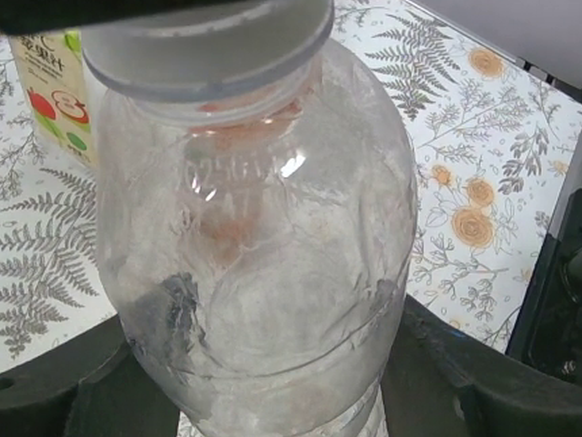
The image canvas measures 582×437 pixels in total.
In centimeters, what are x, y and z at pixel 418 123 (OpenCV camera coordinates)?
(12.4, -9.2, 51.6)

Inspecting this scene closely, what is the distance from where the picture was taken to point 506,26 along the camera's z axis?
2.043ft

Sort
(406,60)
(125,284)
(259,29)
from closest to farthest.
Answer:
(259,29), (125,284), (406,60)

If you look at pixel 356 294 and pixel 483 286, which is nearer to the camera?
pixel 356 294

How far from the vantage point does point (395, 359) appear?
0.382 ft

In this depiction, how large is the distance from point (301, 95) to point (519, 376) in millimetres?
53

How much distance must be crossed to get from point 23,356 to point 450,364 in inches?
13.03

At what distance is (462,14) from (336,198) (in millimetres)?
643

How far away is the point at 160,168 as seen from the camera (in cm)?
7.4

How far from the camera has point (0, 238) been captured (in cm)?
37.4

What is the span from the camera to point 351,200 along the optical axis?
80 millimetres

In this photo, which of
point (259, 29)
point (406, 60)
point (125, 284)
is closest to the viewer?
point (259, 29)

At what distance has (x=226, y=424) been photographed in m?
0.096

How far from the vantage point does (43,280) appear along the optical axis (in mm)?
367

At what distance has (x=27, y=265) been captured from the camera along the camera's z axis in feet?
1.210

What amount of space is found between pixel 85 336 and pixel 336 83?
0.064 m

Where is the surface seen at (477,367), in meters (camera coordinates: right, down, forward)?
(0.030, 0.024, 0.084)

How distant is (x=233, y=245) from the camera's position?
75 millimetres

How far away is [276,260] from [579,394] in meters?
0.045

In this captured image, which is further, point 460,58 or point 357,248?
point 460,58

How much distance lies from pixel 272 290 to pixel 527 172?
50.1cm

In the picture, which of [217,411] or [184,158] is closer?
[184,158]

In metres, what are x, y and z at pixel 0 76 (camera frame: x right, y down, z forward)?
(-0.241, -0.118, 0.437)
